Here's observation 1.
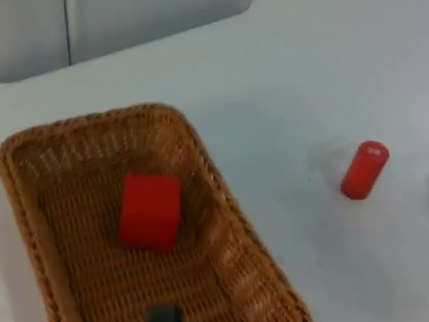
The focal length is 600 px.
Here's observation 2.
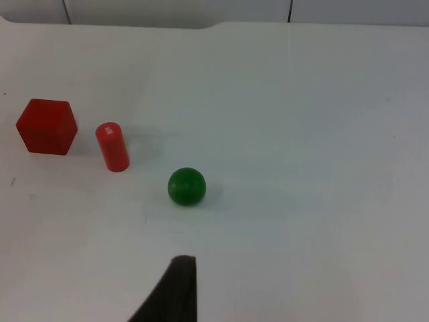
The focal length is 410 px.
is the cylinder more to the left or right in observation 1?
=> right
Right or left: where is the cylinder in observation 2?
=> left
